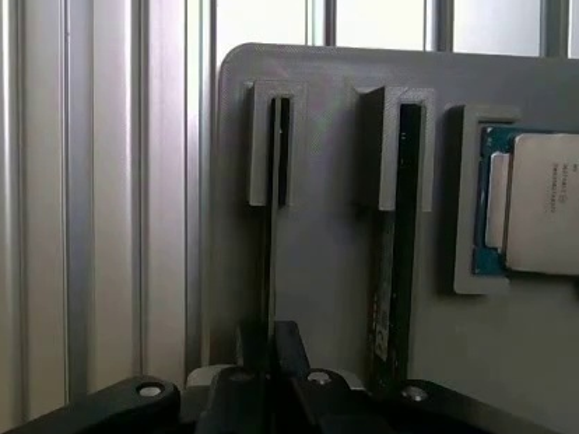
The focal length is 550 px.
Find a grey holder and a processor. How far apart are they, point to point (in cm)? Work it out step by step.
Grey holder: at (334, 121), depth ~ 17.4 cm
Processor: at (567, 202), depth ~ 16.2 cm
Gap across the image ~ 7.1 cm
Depth gap = 17.4 - 16.2 = 1.2 cm
Total distance = sqrt(gap across the image**2 + depth gap**2) = sqrt(7.1**2 + 1.2**2) = 7.2 cm
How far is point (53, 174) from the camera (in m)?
0.181
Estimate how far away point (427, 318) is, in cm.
17.7
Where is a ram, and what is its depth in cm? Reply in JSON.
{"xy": [269, 249], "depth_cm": 16.5}
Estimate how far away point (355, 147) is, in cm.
17.5
